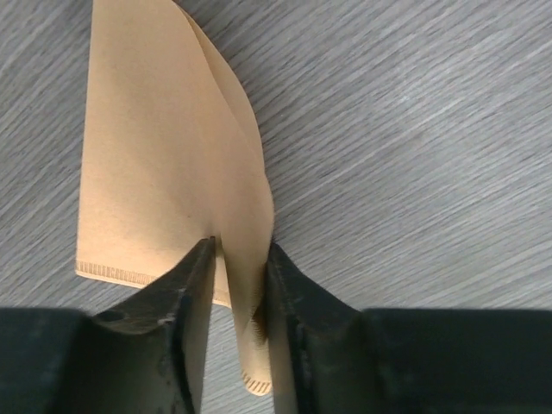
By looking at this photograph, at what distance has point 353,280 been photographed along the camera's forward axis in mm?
160

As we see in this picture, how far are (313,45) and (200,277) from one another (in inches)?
3.14

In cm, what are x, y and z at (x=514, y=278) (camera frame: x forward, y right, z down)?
(16.1, 9.8, 2.9)

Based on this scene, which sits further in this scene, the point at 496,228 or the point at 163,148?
the point at 496,228

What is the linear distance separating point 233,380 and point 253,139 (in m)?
0.129

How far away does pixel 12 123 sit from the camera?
127 millimetres

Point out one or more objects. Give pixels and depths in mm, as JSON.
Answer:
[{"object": "paper", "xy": [240, 254], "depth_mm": 137}]

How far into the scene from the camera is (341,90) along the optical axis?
0.125 meters

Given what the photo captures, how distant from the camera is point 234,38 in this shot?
0.117 m

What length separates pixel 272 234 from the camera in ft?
0.491

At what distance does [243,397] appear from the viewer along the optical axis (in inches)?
7.69

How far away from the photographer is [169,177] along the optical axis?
0.133m

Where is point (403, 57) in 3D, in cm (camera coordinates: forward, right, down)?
(12.1, 4.0, -4.7)

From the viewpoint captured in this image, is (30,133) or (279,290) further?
(30,133)

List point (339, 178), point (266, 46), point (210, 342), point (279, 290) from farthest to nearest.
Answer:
1. point (210, 342)
2. point (339, 178)
3. point (266, 46)
4. point (279, 290)

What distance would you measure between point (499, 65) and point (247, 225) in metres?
0.096

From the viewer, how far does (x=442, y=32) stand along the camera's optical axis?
0.118 m

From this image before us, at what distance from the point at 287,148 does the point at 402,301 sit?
0.086 meters
